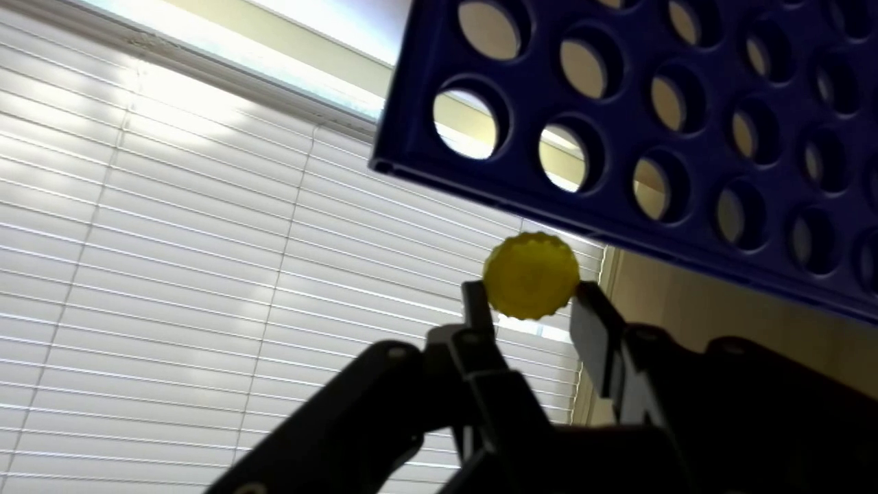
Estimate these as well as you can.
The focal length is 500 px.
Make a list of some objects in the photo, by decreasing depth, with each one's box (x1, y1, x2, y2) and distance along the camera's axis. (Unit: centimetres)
1. white window blind: [0, 10, 578, 494], 57.3 cm
2. blue connect four board: [370, 0, 878, 323], 18.8 cm

